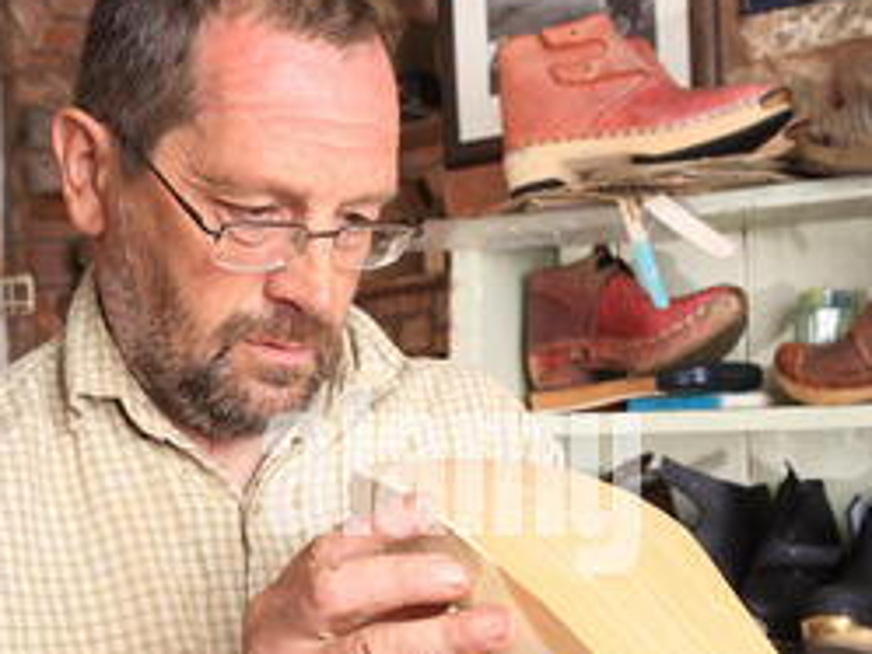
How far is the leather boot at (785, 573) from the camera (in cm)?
116.0
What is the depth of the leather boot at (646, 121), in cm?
122.7
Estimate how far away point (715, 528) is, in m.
1.115
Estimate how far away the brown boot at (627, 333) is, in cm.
126.4
